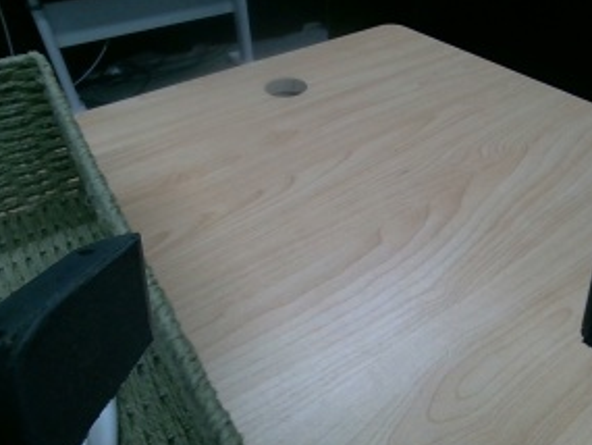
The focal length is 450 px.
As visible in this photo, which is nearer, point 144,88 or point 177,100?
point 177,100

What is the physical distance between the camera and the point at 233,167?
1.349 feet

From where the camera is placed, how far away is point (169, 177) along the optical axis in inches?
15.87

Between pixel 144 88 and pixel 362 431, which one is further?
pixel 144 88

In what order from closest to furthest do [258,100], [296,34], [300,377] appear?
[300,377] < [258,100] < [296,34]

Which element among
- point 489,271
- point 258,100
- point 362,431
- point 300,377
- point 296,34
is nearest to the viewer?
point 362,431

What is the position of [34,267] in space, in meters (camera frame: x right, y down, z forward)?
(-0.182, 0.031, 0.323)

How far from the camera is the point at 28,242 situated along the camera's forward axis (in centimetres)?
34.3

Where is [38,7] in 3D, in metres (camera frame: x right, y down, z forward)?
(-0.829, -0.694, 1.495)

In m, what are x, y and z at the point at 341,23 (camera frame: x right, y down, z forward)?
(0.180, -0.775, 1.754)

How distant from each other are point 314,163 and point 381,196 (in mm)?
74

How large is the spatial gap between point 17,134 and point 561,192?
1.397 feet

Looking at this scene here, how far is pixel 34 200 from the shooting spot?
36.6 centimetres

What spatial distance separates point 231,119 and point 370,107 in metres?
0.149

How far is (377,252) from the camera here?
12.82 inches

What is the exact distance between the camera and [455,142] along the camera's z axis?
0.430 metres

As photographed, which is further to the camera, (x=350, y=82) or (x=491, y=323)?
(x=350, y=82)

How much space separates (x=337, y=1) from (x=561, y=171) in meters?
1.561

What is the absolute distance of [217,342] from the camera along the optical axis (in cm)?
27.6

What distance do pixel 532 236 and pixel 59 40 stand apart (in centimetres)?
171.3

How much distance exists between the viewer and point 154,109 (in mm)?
496

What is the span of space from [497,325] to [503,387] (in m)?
0.042

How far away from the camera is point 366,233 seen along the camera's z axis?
341mm
